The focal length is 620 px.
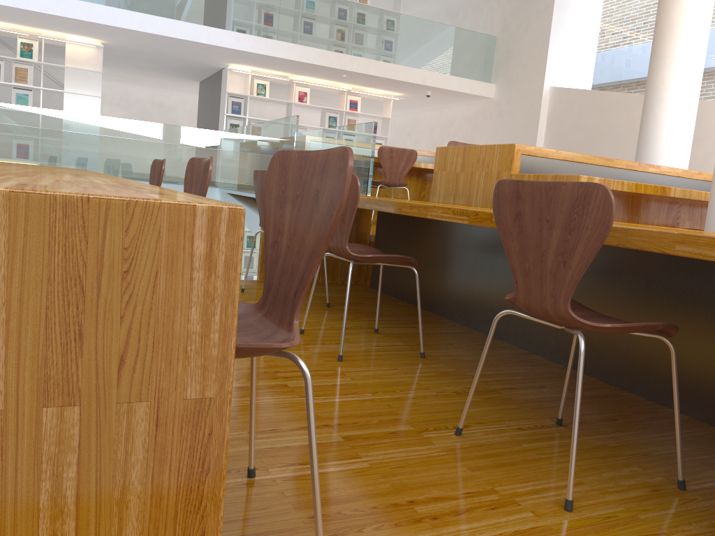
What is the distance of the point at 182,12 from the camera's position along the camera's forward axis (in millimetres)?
7922

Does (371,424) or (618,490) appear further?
(371,424)

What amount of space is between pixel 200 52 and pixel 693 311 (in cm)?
801

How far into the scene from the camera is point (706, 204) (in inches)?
142

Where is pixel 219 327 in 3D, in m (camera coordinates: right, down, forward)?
(-0.11, 0.05, 0.48)

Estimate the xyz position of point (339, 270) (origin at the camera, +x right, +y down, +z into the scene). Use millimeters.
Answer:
(-120, 16, 4166)

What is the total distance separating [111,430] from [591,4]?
9.73 m

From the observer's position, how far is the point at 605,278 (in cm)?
236

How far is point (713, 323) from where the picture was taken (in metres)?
1.97

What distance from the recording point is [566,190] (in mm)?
1342

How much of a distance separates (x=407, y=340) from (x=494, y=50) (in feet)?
27.9

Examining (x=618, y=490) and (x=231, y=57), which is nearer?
(x=618, y=490)

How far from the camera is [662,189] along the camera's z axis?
304 centimetres

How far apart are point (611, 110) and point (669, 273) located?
664 centimetres

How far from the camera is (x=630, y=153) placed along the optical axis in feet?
25.4

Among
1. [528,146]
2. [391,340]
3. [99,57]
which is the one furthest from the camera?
[99,57]

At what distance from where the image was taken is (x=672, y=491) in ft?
4.77

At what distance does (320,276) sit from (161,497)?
11.9 ft

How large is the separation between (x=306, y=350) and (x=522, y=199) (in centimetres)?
121

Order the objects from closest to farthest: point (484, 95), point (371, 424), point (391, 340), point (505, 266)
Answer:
1. point (371, 424)
2. point (391, 340)
3. point (505, 266)
4. point (484, 95)

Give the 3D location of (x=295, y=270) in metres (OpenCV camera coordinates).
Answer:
(-0.10, 0.00, 1.03)

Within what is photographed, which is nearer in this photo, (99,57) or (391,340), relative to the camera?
(391,340)

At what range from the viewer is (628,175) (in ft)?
11.8
